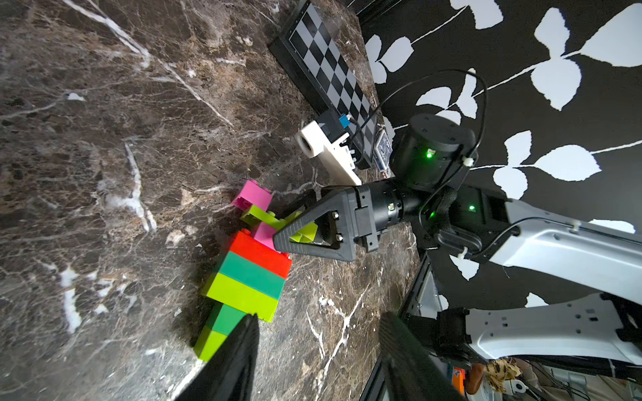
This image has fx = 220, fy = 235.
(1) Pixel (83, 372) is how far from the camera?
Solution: 14.8 centimetres
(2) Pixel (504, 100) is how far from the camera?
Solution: 57.6 centimetres
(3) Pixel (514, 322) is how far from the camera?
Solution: 36.4 centimetres
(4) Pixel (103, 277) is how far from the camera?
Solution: 16.3 centimetres
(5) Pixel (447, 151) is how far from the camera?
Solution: 21.2 centimetres
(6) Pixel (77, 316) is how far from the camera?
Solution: 15.0 centimetres
